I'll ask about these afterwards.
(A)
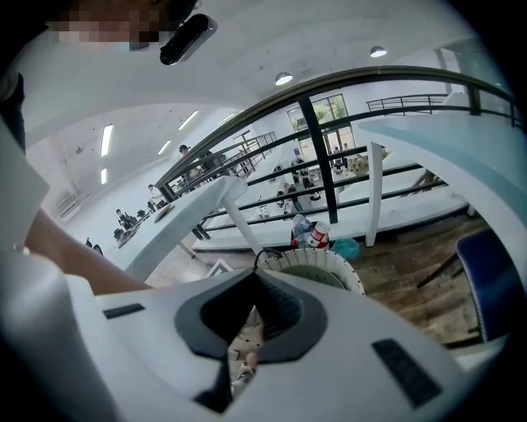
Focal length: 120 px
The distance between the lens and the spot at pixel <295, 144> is 22.1 ft.
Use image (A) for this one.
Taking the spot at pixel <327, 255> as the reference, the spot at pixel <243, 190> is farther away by 0.9 ft.
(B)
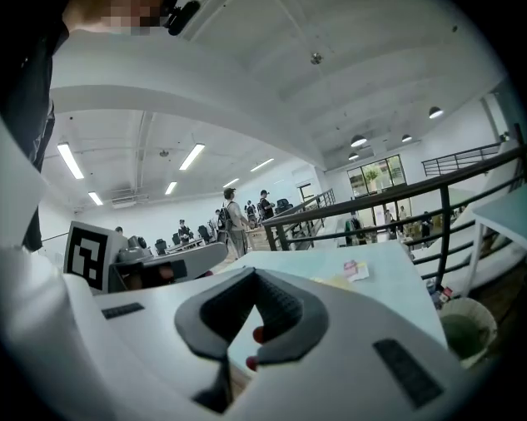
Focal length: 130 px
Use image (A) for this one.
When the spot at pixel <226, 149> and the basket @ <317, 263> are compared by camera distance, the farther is the spot at pixel <226, 149>.
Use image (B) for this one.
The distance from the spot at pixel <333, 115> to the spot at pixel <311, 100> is 4.5 ft.
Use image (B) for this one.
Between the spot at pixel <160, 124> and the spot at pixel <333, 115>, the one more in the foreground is the spot at pixel <160, 124>.
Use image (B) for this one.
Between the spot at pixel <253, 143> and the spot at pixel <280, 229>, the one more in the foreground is the spot at pixel <280, 229>.
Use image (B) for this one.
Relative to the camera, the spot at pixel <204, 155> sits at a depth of 13.7 ft.
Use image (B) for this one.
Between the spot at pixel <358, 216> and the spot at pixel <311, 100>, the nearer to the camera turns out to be the spot at pixel <311, 100>.
